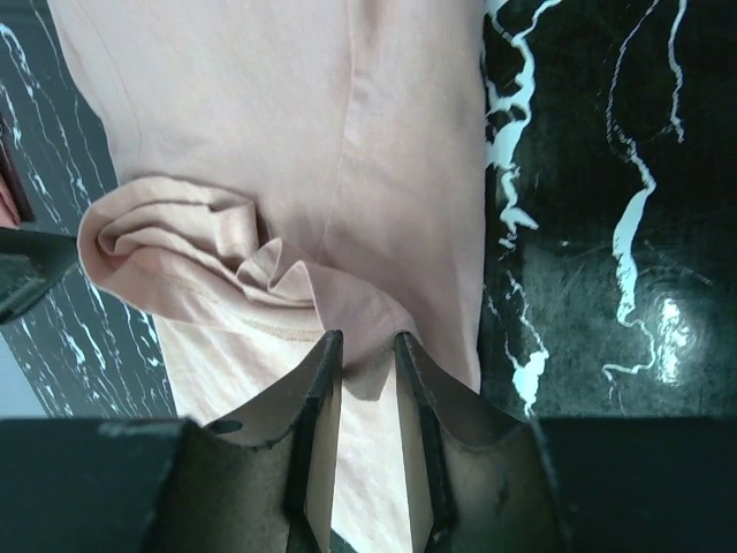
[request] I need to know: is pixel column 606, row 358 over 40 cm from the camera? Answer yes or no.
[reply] No.
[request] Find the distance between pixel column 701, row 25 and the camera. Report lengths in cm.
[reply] The camera is 11.8 cm from pixel column 701, row 25.
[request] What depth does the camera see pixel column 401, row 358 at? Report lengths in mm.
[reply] It's roughly 130 mm from the lens.
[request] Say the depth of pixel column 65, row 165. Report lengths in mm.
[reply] Close to 329 mm.
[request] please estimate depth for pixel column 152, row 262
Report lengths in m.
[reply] About 0.252 m from the camera.
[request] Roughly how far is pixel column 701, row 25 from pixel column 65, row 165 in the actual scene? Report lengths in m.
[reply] roughly 0.378 m
